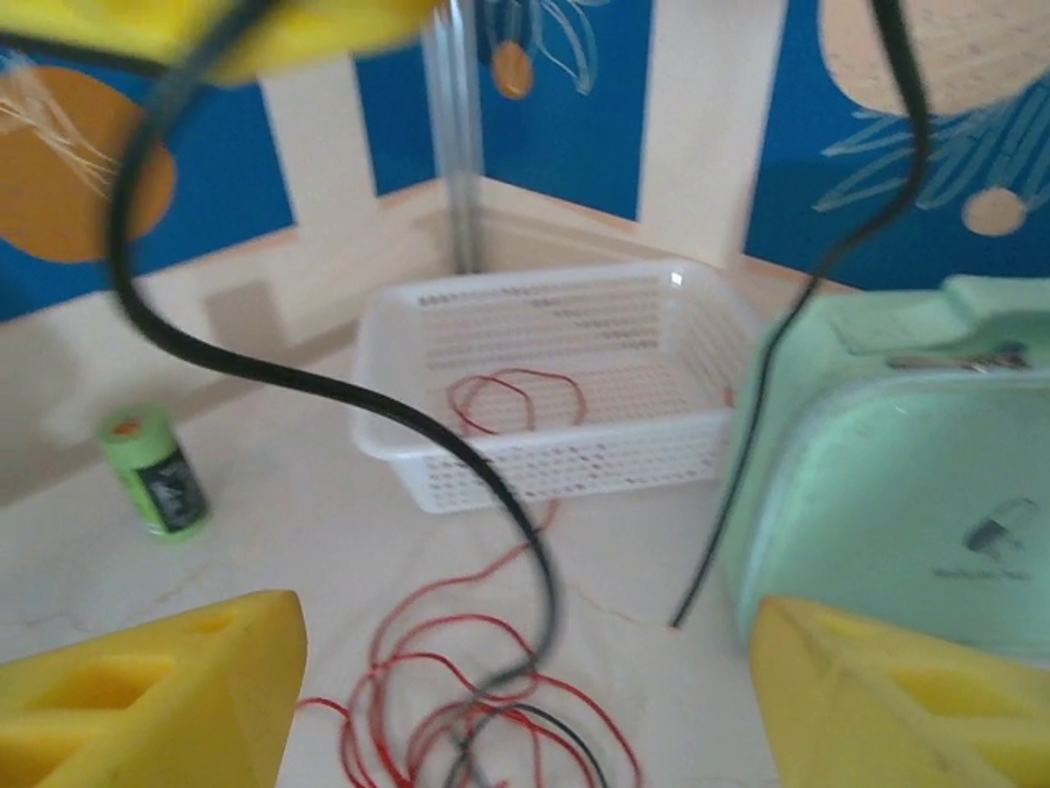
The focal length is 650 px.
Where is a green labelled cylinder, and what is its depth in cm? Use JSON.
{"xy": [136, 439], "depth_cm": 46.1}
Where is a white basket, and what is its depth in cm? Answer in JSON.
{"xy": [653, 337], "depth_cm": 70.0}
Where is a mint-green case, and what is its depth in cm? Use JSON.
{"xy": [894, 499], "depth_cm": 32.8}
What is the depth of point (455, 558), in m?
0.497
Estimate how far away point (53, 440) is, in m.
0.633
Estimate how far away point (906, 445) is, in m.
0.306
